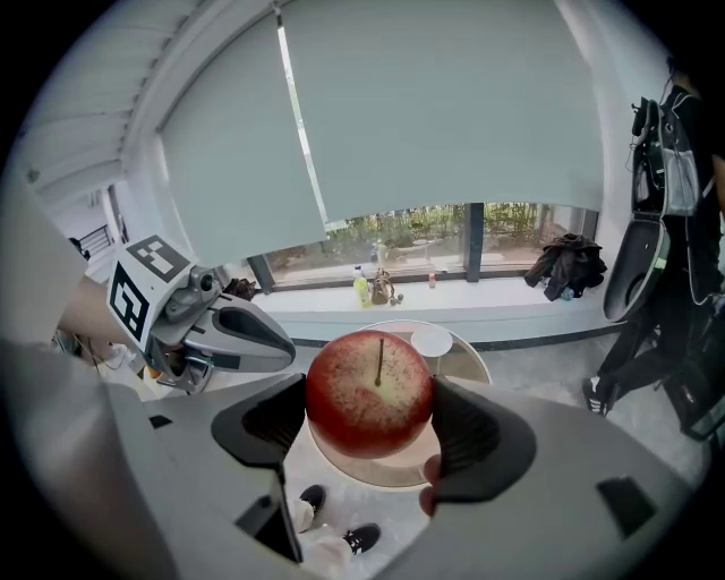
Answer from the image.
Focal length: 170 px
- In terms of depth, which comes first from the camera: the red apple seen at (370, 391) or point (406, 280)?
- The red apple seen at (370, 391)
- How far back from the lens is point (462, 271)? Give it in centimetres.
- Roughly 108.2 cm
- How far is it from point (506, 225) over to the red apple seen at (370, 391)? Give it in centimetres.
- Roughly 134.8 cm
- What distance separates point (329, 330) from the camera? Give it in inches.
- Roughly 48.5 in
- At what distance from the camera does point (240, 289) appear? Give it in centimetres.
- Roughly 148.3 cm
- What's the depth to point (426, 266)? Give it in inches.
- Roughly 47.7 in
